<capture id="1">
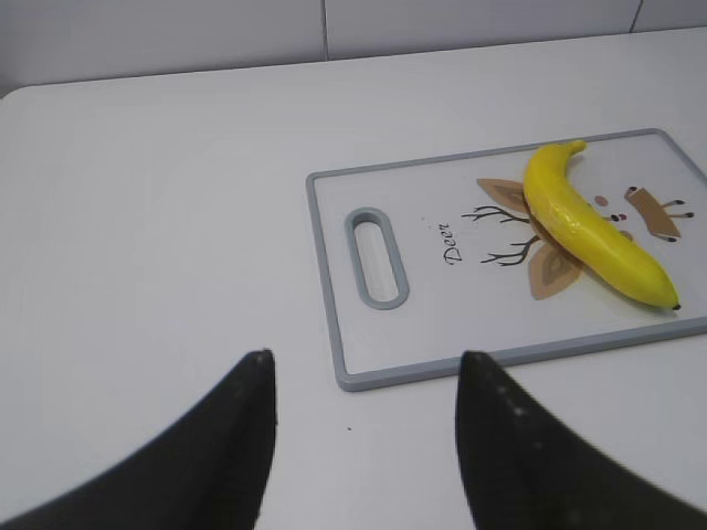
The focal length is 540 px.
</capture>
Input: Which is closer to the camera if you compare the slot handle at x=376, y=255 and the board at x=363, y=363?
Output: The board.
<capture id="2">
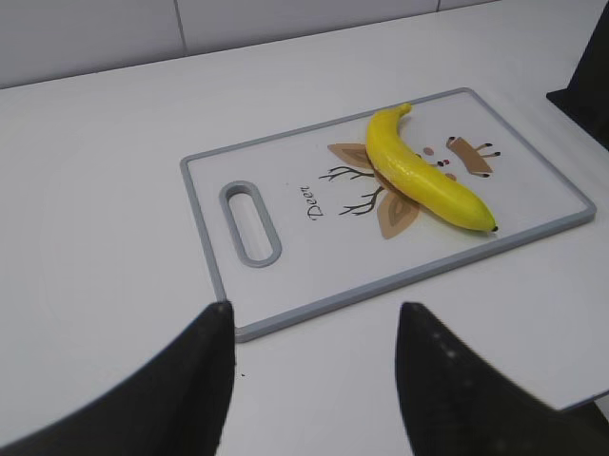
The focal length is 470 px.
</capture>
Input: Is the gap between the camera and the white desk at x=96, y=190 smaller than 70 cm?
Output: Yep.
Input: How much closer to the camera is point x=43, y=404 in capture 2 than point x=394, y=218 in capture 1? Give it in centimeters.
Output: 14.0 cm.
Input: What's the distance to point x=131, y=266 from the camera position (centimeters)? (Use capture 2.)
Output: 42.1 cm.
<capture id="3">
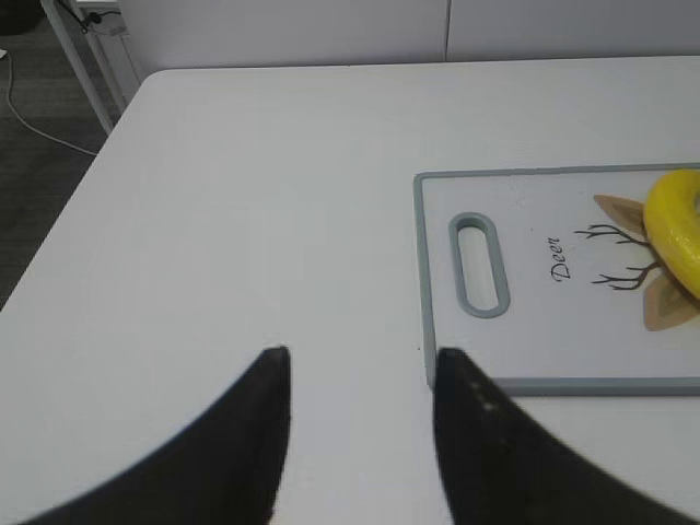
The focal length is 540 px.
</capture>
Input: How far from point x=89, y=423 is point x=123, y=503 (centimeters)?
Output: 36.3 cm.
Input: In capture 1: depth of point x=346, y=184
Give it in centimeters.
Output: 51.3 cm.
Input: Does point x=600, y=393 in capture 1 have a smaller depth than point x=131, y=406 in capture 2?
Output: Nope.
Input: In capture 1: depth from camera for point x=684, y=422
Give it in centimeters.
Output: 35.9 cm.
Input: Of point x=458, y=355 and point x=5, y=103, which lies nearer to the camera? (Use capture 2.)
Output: Point x=458, y=355.
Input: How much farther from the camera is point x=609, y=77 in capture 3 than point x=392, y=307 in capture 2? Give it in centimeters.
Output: 22.5 cm.
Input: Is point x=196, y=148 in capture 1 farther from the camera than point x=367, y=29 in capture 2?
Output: Nope.
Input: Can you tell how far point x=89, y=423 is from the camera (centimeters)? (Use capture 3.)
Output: 37.8 cm.
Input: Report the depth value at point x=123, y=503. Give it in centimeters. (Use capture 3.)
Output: 6.4 cm.
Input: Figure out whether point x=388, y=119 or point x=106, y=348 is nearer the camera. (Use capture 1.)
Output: Point x=106, y=348.
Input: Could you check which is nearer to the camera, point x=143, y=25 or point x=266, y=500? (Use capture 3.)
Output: Point x=266, y=500.
